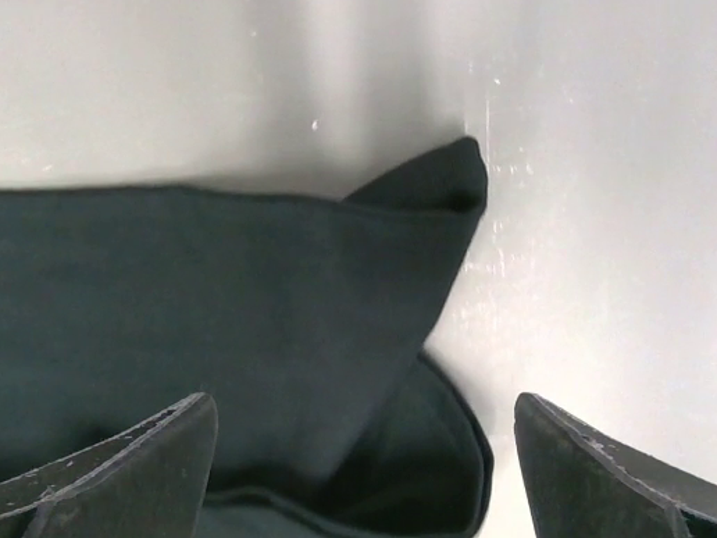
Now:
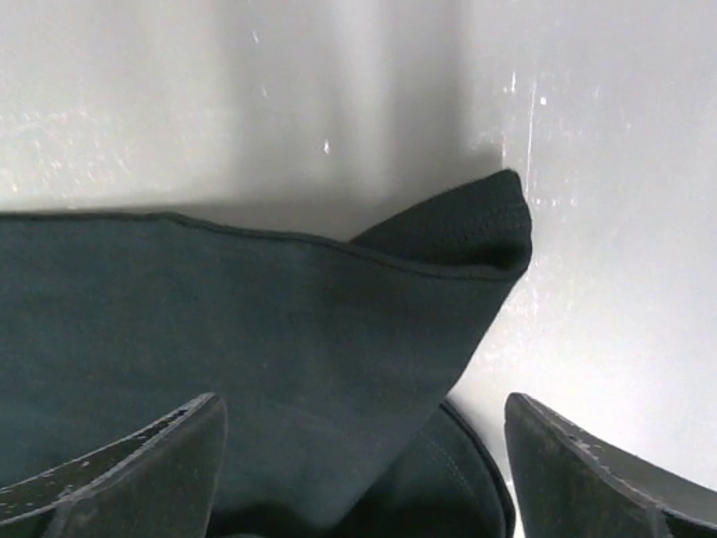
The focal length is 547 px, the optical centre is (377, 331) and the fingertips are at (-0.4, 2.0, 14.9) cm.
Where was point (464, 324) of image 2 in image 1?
[435, 267]
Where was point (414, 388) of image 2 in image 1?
[396, 338]
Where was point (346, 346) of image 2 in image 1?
[335, 297]
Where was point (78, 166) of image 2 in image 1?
[102, 146]
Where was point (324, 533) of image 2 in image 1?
[320, 482]
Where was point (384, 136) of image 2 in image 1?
[363, 113]
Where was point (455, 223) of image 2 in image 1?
[424, 179]
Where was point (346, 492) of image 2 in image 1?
[339, 441]
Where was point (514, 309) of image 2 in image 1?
[484, 267]
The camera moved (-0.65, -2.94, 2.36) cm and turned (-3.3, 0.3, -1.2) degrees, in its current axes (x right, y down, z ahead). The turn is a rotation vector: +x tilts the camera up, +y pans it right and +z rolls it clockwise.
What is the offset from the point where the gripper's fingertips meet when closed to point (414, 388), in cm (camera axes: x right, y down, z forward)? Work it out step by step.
In image 1: (396, 338)
Lens distortion: small
Without the rotation = (396, 338) rotated by (3.3, -0.3, 1.2) degrees = (393, 307)
Disparity in y = 307 - 388 = -81 px
Pixels from centre = 307 - 331 = -24 px
Depth = (focal length * move down - pixels from centre * move ahead) / disparity = (547 * (-2.94) - (-24) * 2.36) / (-81) = (-1608.18 - (-56.64)) / (-81) = -1551.54 / (-81) = 19.2 cm
Right of the camera = (x - centre x) * depth / focal length = (414 - 377) * 19.2 / 547 = 1.3 cm
Down from the camera = (y - centre y) * depth / focal length = (388 - 331) * 19.2 / 547 = 2.0 cm
Offset = (right, down, depth) - fingertips = (1.3, 2.0, 19.2) - (-0.4, 2.0, 14.9) = (1.7, 0.0, 4.3) cm
Between the fingers? no
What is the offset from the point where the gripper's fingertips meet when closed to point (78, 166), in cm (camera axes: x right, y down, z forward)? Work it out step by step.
In image 1: (102, 146)
Lens distortion: small
Without the rotation = (102, 146) rotated by (3.3, -0.3, 1.2) degrees = (97, 104)
Disparity in y = 104 - 166 = -62 px
Pixels from centre = 104 - 331 = -227 px
Depth = (focal length * move down - pixels from centre * move ahead) / disparity = (547 * (-2.94) - (-227) * 2.36) / (-62) = (-1608.18 - (-535.72)) / (-62) = -1072.46 / (-62) = 17.3 cm
Right of the camera: about -9.6 cm
Down from the camera: about -5.3 cm
Offset = (right, down, depth) - fingertips = (-9.6, -5.3, 17.3) - (-0.4, 2.0, 14.9) = (-9.2, -7.3, 2.4) cm
Between the fingers? no
